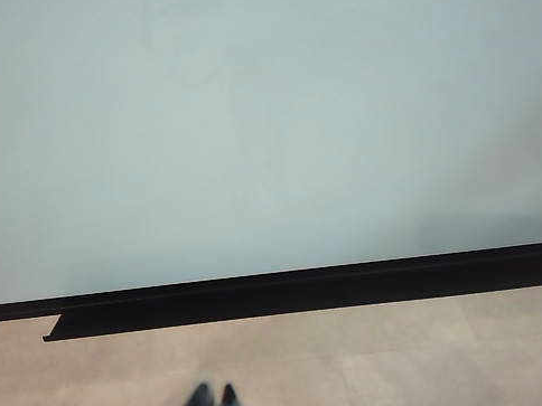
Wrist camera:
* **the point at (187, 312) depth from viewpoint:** 422 mm
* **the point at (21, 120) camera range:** 354 mm
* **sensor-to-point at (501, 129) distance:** 390 mm
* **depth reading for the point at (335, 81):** 357 mm
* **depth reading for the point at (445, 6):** 337 mm
